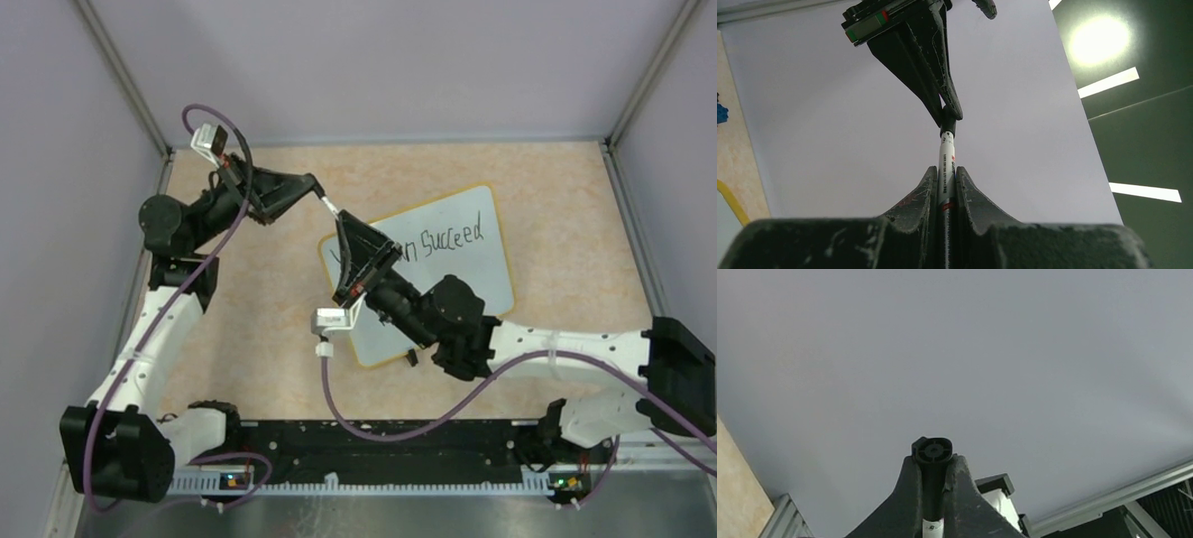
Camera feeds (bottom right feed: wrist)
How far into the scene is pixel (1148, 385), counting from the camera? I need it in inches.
roughly 36.1 in
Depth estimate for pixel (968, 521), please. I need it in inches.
roughly 3.4 in
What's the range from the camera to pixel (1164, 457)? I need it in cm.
roughly 96.6 cm
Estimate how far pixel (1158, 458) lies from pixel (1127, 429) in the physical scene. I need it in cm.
roughly 10.3 cm
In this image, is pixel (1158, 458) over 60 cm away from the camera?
yes
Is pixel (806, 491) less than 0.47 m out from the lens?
no
